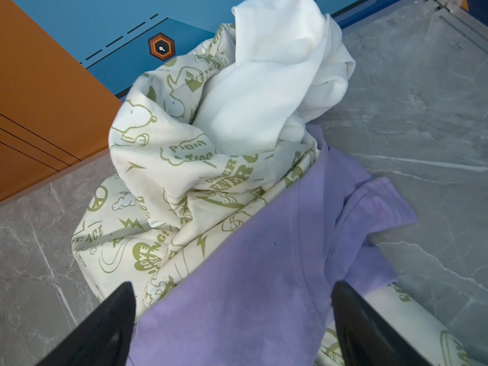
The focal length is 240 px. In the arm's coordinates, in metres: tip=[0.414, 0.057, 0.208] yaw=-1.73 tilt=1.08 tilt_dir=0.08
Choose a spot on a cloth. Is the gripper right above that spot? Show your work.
Cloth: pixel (242, 320)
Going straight down, the gripper lands at: (279, 302)
Error right in the image ≈ -0.023 m
Error up in the image ≈ -0.010 m
Image right, in the arm's axes = (cos(yaw), sin(yaw)) = (cos(-1.73), sin(-1.73)) = (-0.159, -0.987)
Image up, in the arm's axes = (-sin(yaw), cos(yaw)) = (0.987, -0.159)
Move = error right × image right + error up × image up = -0.023 × (-0.159, -0.987) + (-0.010) × (0.987, -0.159) = (-0.006, 0.024) m
Goal = tip + move = (0.414, 0.057) + (-0.006, 0.024) = (0.408, 0.081) m
Length of the move = √((-0.006)² + 0.024²) = 0.025 m
Lined up (within 0.02 m)? 0.025 ≥ 0.02, so no
